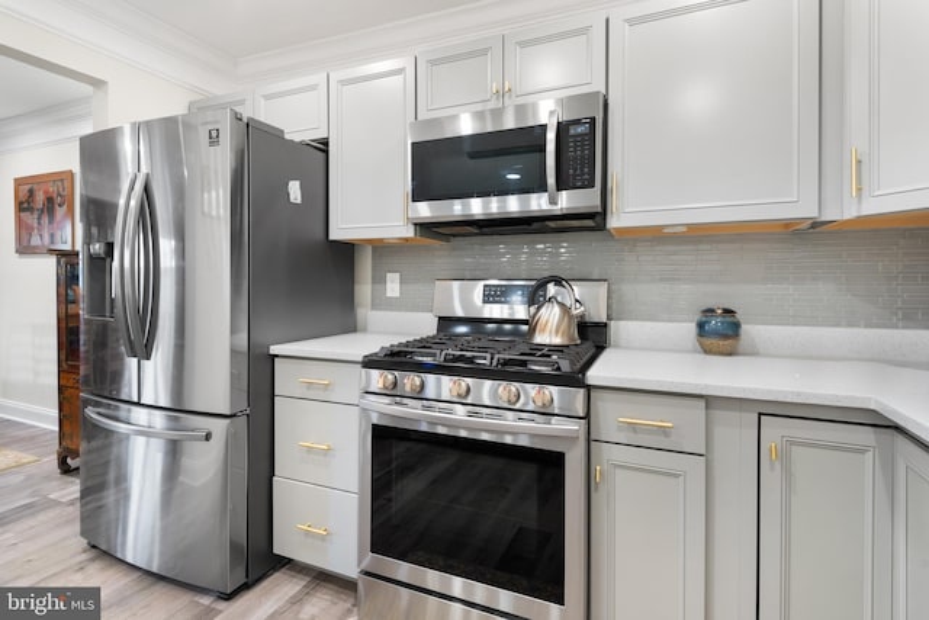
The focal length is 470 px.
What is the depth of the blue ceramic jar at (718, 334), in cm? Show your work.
Endpoints: (718, 306), (718, 355)
Physical size ≈ 18.5 cm
Size in the image = 355 − 306 = 49 px
Distance from the camera = focal length × physical size ÷ size in the image = 470 × 18.5 ÷ 49 = 177.4 cm
